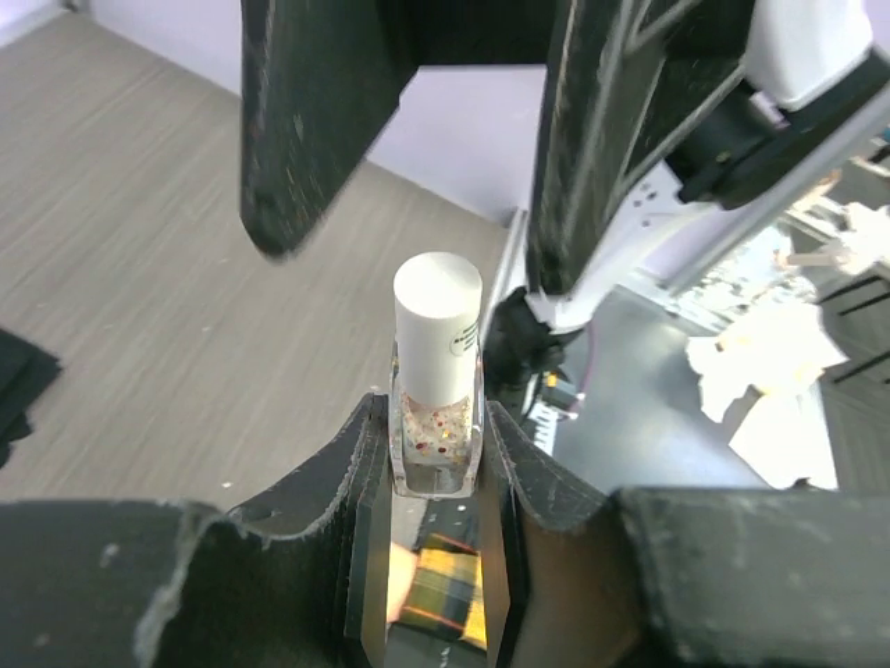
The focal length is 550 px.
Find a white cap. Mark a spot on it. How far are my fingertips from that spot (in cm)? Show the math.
Where the fingertips would meet: at (433, 404), depth ~ 14.9 cm
White cap: at (437, 285), depth ~ 9.4 cm
Forward = object depth - fingertip depth = 9.4 - 14.9 = -5.5 cm
Right of the fingertips ~ 0.2 cm
Down from the fingertips ~ -2.7 cm
Distance = sqrt(forward**2 + right**2 + down**2) = sqrt((-5.5)**2 + 0.2**2 + (-2.7)**2) = 6.1 cm
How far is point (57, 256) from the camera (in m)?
0.567
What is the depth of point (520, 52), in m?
0.138
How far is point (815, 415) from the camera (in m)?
0.872
